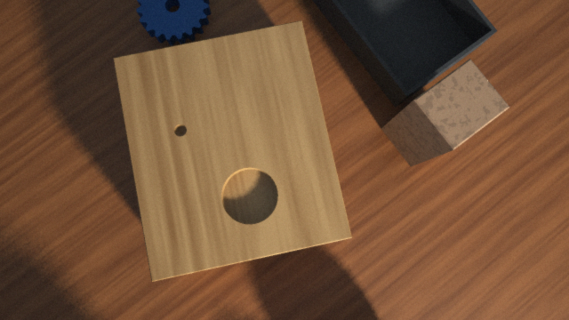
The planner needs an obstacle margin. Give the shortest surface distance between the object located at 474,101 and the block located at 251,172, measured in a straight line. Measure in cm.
4
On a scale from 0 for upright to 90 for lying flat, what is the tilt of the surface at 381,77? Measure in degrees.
0
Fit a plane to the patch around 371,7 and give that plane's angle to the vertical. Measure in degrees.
90
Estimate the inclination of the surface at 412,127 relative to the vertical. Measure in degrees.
0
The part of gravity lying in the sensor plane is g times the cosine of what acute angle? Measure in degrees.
82
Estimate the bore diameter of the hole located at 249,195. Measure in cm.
3
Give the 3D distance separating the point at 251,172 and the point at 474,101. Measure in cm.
12
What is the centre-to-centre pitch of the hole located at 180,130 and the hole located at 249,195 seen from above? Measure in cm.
5
